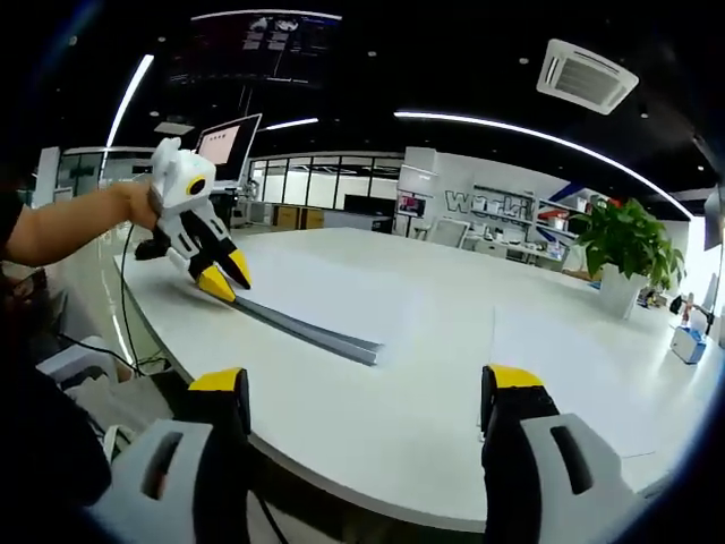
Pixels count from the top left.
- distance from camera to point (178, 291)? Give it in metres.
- 0.254 metres from the camera.
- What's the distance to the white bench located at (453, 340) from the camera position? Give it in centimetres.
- Roughly 24.7 centimetres from the viewpoint.
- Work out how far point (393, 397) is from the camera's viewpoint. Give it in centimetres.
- That's 15.6 centimetres.
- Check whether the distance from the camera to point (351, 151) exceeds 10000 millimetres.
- No
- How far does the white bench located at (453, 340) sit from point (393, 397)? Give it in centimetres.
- 12.2 centimetres
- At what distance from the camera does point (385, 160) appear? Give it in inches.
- The camera is 215.6 inches from point (385, 160).
